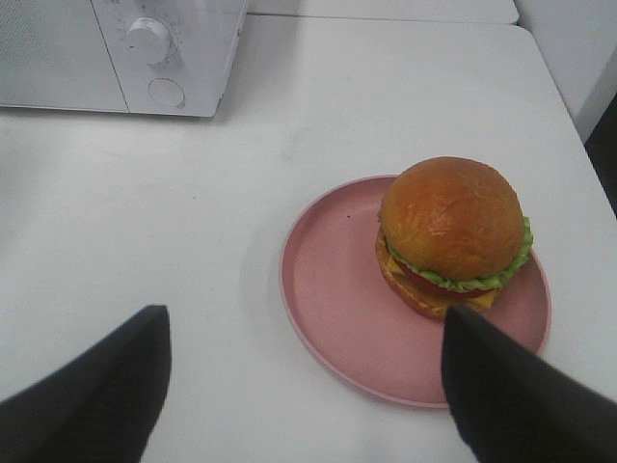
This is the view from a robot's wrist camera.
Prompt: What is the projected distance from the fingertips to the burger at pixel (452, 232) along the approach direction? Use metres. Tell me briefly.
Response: Around 0.185 m to go.

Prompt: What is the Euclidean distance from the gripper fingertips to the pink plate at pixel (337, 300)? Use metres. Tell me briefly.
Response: About 0.272 m from the pink plate at pixel (337, 300).

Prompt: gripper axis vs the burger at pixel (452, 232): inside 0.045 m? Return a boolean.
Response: False

